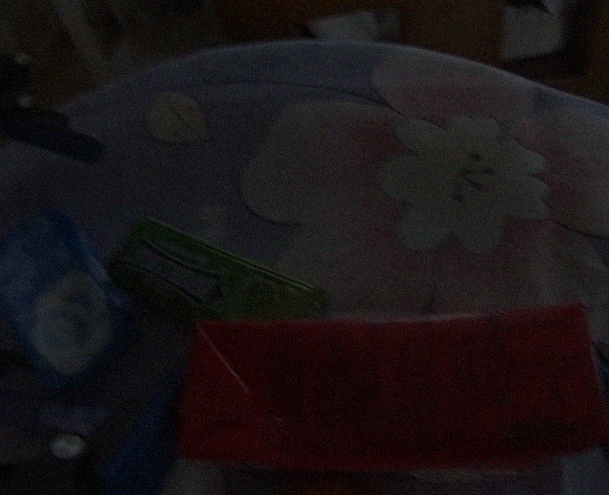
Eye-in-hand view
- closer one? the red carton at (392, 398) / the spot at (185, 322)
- the red carton at (392, 398)
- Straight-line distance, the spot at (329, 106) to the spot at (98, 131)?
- 0.129 m
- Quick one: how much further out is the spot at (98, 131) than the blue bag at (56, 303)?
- 0.072 m
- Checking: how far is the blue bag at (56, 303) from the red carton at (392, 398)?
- 0.134 m
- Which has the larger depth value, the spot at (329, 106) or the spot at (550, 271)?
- the spot at (329, 106)
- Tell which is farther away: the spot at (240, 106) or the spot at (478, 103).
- the spot at (240, 106)
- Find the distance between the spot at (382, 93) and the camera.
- 0.185 m
